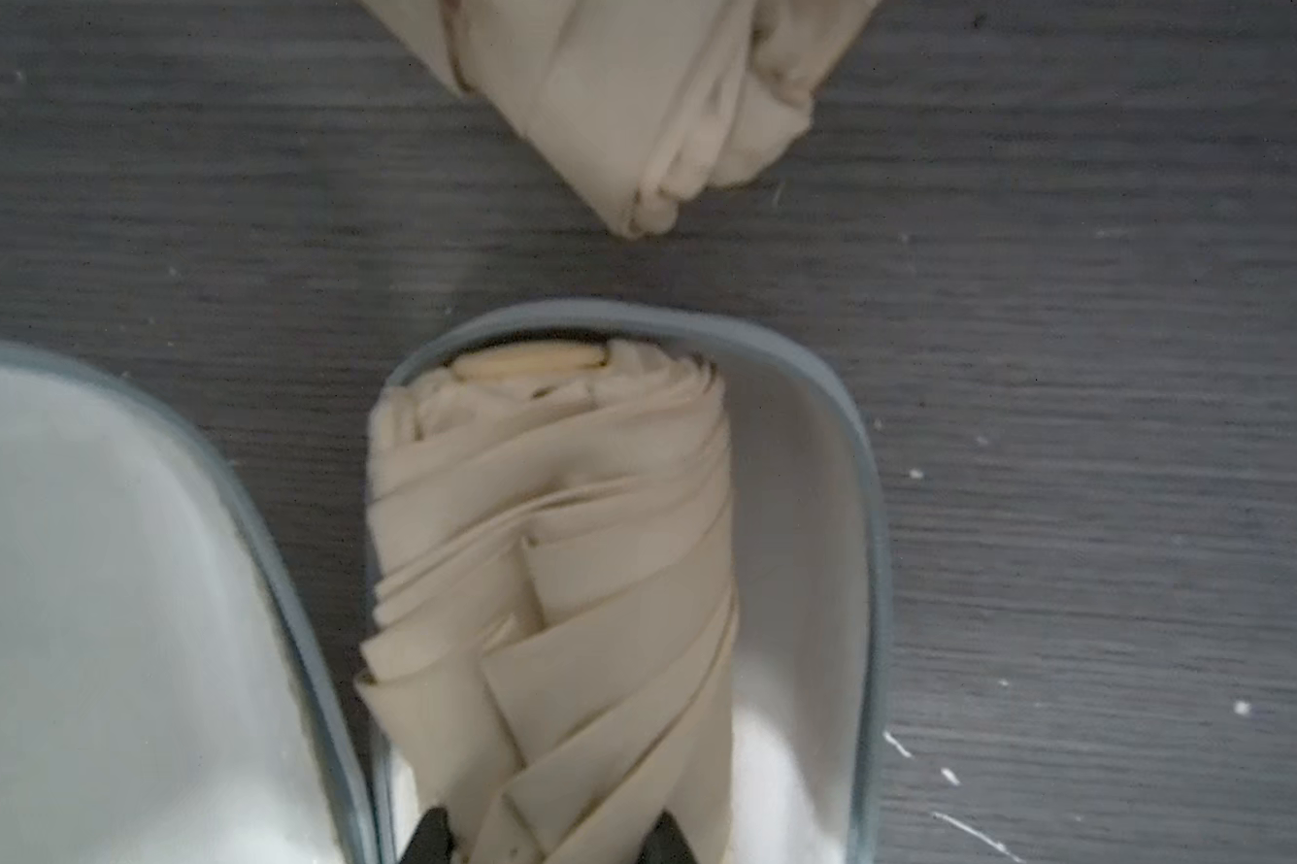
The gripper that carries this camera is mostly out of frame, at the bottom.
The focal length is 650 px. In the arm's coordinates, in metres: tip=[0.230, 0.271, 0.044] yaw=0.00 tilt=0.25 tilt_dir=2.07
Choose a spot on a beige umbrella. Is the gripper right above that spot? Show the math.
Beige umbrella: pixel (554, 636)
Spot straight below the gripper: (576, 842)
Offset right in the picture ≈ -0.002 m
Offset up in the picture ≈ 0.035 m
Picture right, in the arm's axes = (cos(yaw), sin(yaw)) = (cos(0.00), sin(0.00)) = (1.000, 0.000)
Picture up, in the arm's axes = (-sin(yaw), cos(yaw)) = (0.000, 1.000)
Move = offset right * picture right + offset up * picture up = -0.002 * (1.000, 0.000) + 0.035 * (0.000, 1.000) = (-0.002, 0.035) m
New position = tip + move = (0.230, 0.271) + (-0.002, 0.035) = (0.228, 0.306) m
Distance to move = sqrt((-0.002)^2 + 0.035^2) = 0.035 m
Lined up (within 0.02 m)? 0.035 >= 0.02, so no
